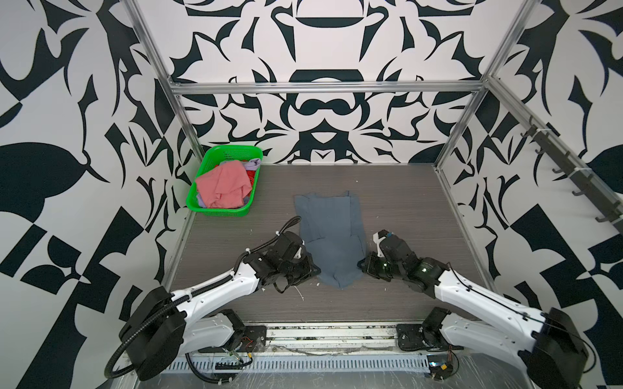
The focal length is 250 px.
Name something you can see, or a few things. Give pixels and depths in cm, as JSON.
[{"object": "small electronics board with wires", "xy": [439, 366], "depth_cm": 71.9}, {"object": "aluminium frame back crossbar", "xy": [411, 84], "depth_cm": 97.9}, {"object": "aluminium frame left post", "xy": [137, 18], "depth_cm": 76.5}, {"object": "aluminium frame corner post", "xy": [530, 6], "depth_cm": 74.3}]
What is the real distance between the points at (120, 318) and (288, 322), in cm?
49.0
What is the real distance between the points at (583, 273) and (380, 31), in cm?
88.4
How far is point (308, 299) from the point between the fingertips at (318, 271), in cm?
11.4
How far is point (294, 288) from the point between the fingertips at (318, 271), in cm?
12.3
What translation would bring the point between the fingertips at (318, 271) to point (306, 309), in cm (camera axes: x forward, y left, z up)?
0.4, 3.9, -12.8
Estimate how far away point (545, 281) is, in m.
0.708
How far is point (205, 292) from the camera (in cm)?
47.6
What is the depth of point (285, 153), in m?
1.228
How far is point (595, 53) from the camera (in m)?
0.587
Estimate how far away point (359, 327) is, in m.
0.785
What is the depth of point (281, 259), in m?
0.632
